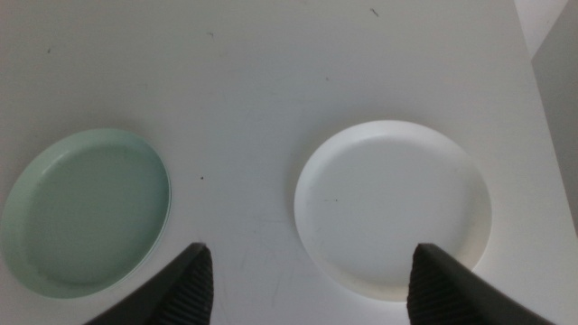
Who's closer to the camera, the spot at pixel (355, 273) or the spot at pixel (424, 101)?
The spot at pixel (355, 273)
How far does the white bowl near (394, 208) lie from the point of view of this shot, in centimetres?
41.5cm
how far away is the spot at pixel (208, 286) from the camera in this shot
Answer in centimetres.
11.9cm
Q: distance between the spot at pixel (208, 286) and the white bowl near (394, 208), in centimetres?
32.4cm
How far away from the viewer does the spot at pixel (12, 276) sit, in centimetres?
44.4cm
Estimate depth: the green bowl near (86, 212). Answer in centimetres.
45.3cm
